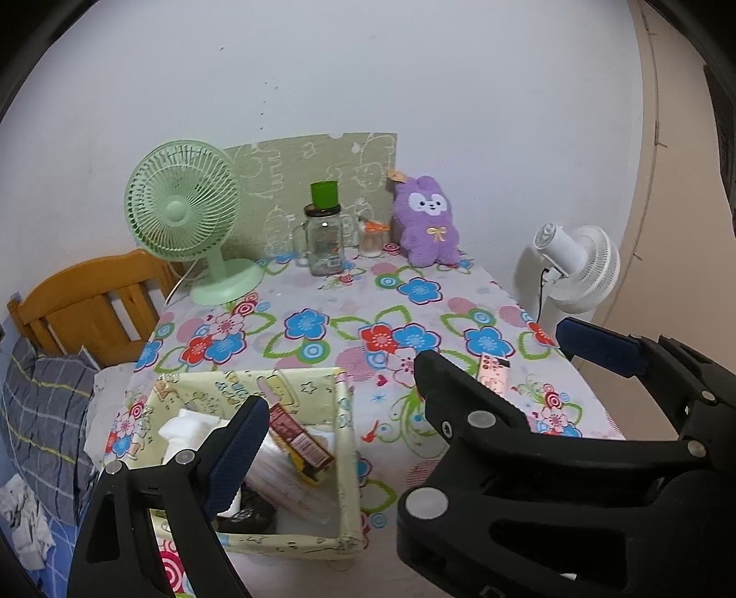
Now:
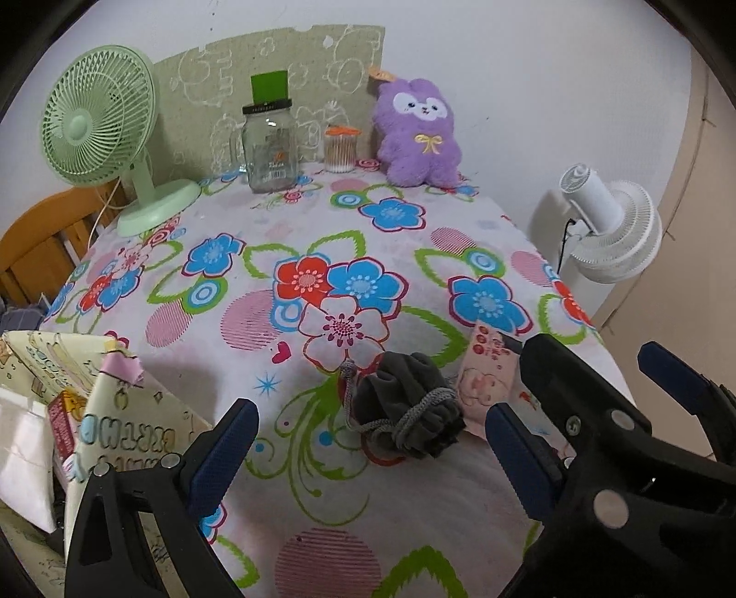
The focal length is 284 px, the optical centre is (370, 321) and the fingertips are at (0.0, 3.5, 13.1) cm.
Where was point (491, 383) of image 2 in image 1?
[495, 382]
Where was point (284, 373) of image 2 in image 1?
[386, 390]
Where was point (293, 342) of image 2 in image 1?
[386, 374]
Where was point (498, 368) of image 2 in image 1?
[497, 374]
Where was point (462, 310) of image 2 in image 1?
[473, 348]
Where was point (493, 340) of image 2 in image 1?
[493, 361]
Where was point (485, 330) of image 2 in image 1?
[487, 357]
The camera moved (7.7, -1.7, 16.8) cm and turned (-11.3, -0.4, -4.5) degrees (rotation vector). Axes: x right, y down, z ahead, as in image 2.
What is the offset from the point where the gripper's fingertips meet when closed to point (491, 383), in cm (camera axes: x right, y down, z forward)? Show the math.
Same point in image 1: (495, 382)
Lens distortion: too large to triangulate
Depth by eye ~ 17.5 cm
Right of the camera ~ 8.1 cm
Down from the camera ~ 4.2 cm
From the fingertips = (right, down, depth) - fingertips = (8.1, 4.2, 17.5) - (0.0, 3.5, 13.1) = (8.1, 0.7, 4.4) cm
Would closing now pinch that exact spot? no
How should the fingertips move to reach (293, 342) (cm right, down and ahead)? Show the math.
Same point in image 1: (386, 374)
Lens distortion: small
Without the rotation = (386, 374) rotated by (11.3, 0.4, 4.5) degrees = (386, 319)
Parallax in x = 386 - 293 = 93 px
Pixels from centre = 386 - 370 = 16 px
Depth = (focal length * move right - pixels from centre * move ahead) / parallax = (284 * 7.7 - 16 * 16.8) / 93 = (2186.8 - 268.8) / 93 = 1918 / 93 = 20.6 cm
Right of the camera ~ -5.8 cm
Down from the camera ~ 1.6 cm
From the fingertips = (right, down, depth) - fingertips = (-5.8, 1.6, 20.6) - (0.0, 3.5, 13.1) = (-5.8, -1.9, 7.5) cm
Would closing now pinch that exact spot? no
